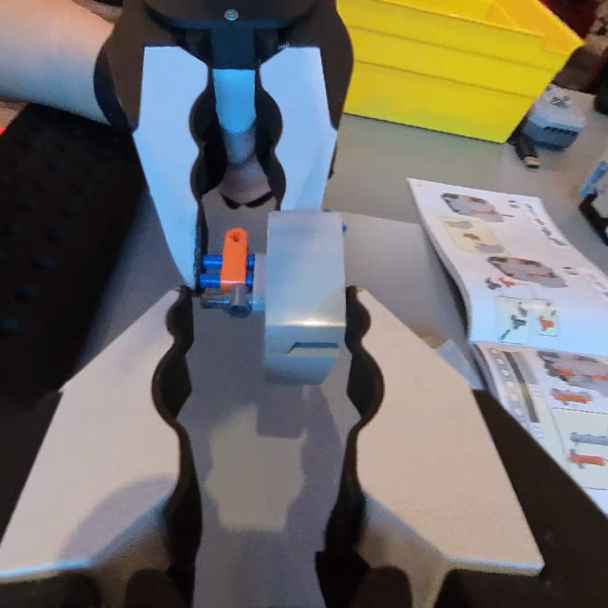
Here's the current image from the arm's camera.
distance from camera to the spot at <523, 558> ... 2.5 inches.
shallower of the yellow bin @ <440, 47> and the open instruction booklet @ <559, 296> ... The open instruction booklet.
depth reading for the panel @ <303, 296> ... 5.4 inches.
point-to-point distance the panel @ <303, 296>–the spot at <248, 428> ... 4.2 inches.
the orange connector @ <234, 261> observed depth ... 5.8 inches.
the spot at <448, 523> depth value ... 2.6 inches.
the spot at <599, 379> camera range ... 11.2 inches.
